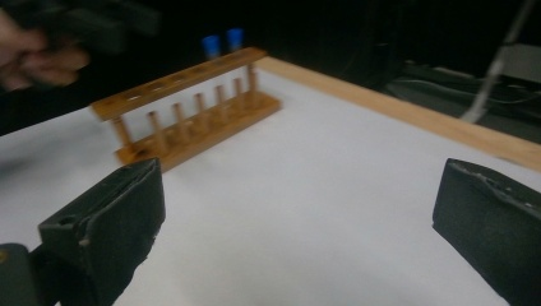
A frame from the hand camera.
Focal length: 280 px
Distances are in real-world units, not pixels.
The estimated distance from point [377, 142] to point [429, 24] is 1.92 m.
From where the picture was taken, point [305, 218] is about 0.28 m away.
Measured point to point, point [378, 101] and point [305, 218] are 0.31 m apart.
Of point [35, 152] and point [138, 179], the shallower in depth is point [138, 179].
